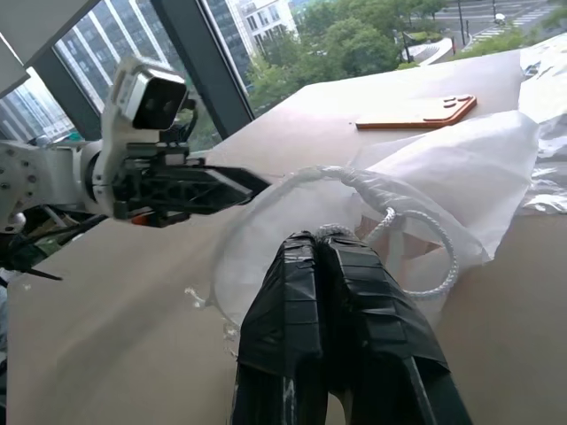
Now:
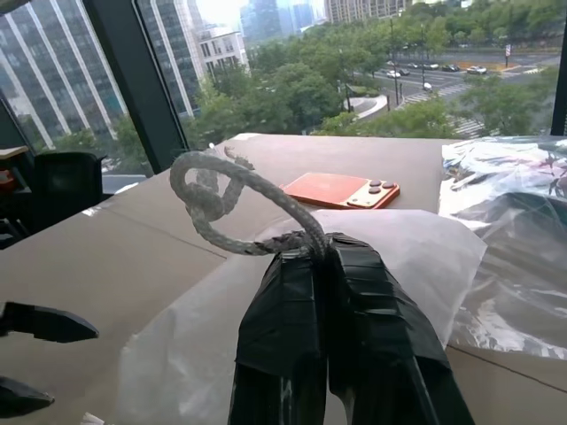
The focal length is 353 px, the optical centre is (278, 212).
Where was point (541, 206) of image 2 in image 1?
out of view
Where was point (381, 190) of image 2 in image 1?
[456, 103]
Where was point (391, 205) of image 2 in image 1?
[468, 115]
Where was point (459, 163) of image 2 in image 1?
[540, 62]
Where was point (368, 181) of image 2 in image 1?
[441, 99]
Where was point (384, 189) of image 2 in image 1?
[459, 101]
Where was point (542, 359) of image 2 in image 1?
out of view
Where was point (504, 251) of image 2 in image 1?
out of view
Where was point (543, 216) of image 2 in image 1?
out of view
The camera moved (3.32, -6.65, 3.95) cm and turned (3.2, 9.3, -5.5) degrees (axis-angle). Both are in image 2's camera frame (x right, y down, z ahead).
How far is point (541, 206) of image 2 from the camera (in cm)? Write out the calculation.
Same point in image 1: out of view, so can't triangulate
Depth by eye: about 27.7 cm
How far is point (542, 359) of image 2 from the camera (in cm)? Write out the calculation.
Same point in image 1: out of view, so can't triangulate
Depth by eye: about 20.8 cm
